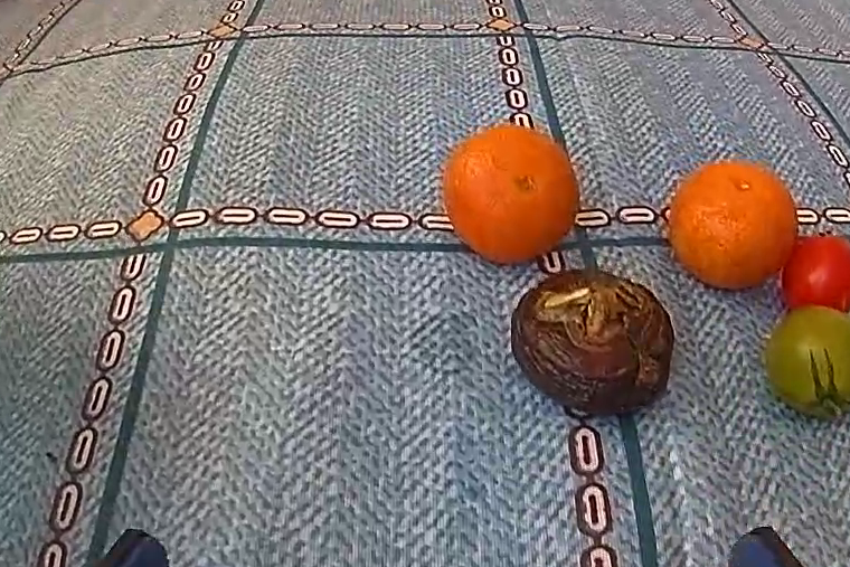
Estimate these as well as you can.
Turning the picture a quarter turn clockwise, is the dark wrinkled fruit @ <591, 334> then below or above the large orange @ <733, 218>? above
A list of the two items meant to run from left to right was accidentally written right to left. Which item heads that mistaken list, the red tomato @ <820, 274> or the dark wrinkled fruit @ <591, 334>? the red tomato
